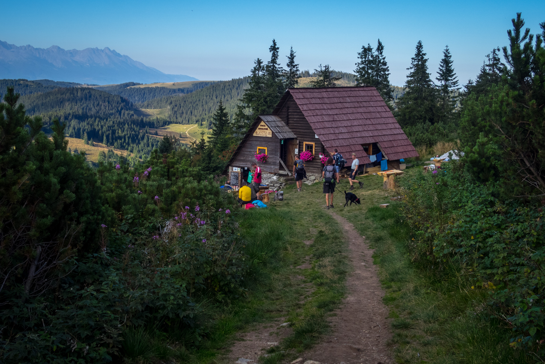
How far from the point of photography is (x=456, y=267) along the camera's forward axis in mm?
6188

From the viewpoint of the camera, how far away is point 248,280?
23.1 feet

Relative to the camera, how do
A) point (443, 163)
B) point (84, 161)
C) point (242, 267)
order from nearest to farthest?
point (84, 161) → point (242, 267) → point (443, 163)

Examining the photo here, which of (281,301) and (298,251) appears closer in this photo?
(281,301)

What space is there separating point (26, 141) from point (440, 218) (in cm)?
696

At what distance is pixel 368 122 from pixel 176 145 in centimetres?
5155

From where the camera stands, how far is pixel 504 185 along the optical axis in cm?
575

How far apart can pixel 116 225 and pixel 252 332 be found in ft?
10.6

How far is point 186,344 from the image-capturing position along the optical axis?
4.93m

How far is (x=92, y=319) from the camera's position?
398 centimetres

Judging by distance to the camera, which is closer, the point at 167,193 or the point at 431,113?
the point at 167,193

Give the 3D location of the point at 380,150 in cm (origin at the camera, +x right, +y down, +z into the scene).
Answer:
(727, -213, 2630)

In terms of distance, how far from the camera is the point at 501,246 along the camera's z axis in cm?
513

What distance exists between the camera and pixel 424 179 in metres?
10.8

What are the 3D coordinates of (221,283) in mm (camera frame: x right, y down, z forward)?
(-830, 1658, 6363)

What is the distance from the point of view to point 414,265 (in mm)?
7219

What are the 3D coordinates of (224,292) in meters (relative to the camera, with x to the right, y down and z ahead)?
(-0.78, 1.81, 6.41)

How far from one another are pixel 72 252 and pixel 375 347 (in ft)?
12.5

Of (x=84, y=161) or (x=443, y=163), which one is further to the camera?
(x=443, y=163)

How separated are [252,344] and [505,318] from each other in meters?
3.02

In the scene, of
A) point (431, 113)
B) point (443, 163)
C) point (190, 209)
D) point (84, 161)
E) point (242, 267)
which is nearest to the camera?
point (84, 161)

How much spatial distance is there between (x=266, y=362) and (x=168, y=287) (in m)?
1.54

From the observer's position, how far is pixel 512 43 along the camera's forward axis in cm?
534
